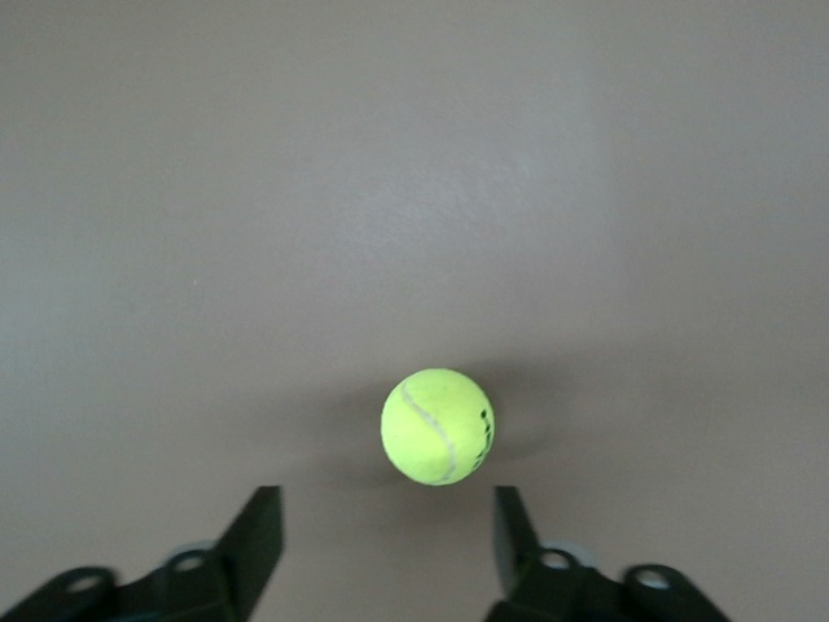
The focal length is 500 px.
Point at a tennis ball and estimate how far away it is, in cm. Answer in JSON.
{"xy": [438, 425], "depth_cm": 26.1}
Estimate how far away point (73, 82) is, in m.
0.311
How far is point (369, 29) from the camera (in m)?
0.301
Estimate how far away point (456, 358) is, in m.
0.312
